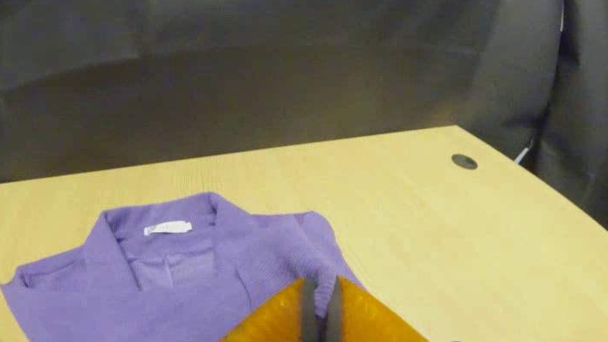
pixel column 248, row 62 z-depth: 358 mm.
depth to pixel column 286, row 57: 370 mm.
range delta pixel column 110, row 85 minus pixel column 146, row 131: -65 mm.
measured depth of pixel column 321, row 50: 377 mm.
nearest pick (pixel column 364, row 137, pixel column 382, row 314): Pixel column 382, row 314.
